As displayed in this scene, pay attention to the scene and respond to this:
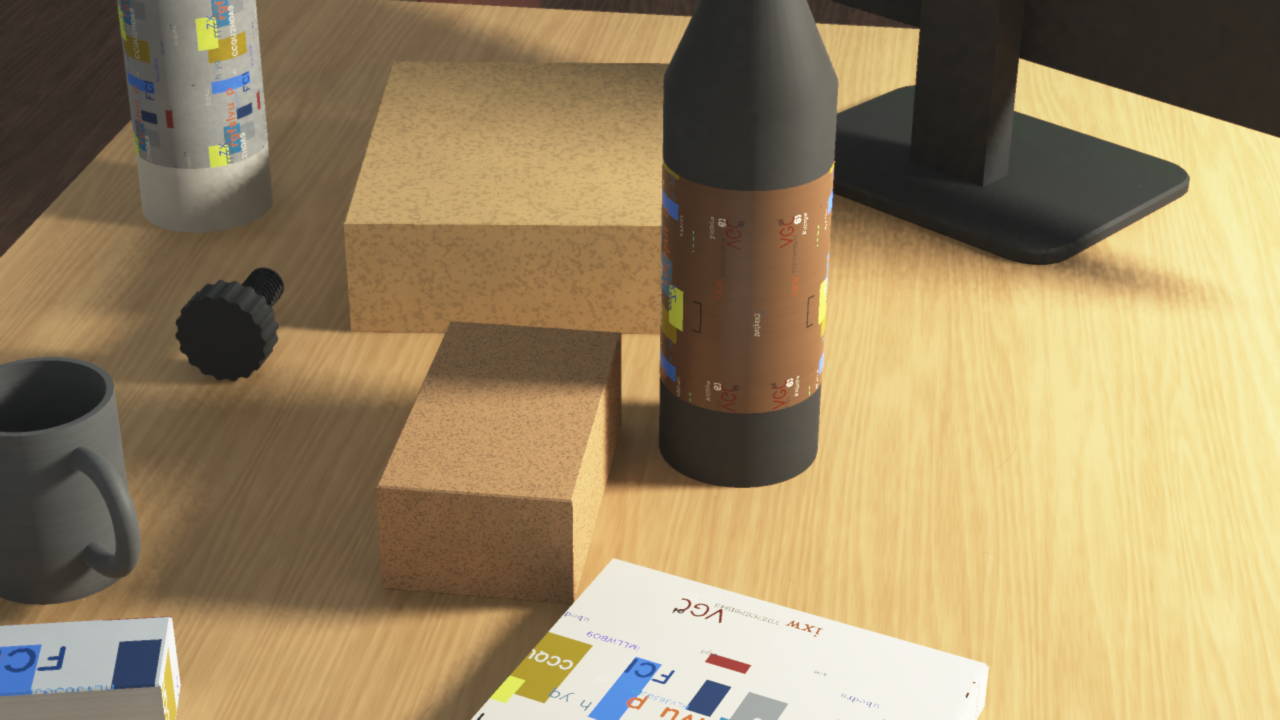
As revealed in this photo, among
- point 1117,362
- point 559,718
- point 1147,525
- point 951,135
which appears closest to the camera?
point 559,718

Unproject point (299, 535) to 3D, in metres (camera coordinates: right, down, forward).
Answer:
(-0.151, 0.078, 0.915)

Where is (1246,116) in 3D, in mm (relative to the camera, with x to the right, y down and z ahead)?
(328, -132, 1114)

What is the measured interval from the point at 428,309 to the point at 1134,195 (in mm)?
433

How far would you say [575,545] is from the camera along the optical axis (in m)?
0.862

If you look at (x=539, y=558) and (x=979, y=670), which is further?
(x=539, y=558)

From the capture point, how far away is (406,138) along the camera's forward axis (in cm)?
114.7

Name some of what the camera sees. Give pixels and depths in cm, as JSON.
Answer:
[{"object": "bolt", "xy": [231, 325], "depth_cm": 101.9}, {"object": "mug", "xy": [62, 483], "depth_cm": 84.3}]

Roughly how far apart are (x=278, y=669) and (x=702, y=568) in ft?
0.616

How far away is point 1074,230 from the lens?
1.174 meters

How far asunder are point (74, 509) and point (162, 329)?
245 mm

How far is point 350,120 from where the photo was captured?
1.337 metres

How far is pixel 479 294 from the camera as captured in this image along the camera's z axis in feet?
3.512

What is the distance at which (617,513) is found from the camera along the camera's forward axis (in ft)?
3.057

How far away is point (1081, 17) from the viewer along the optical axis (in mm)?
1167

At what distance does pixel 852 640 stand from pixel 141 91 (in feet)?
1.843

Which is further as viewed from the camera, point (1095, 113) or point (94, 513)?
point (1095, 113)

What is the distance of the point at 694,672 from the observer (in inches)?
31.39
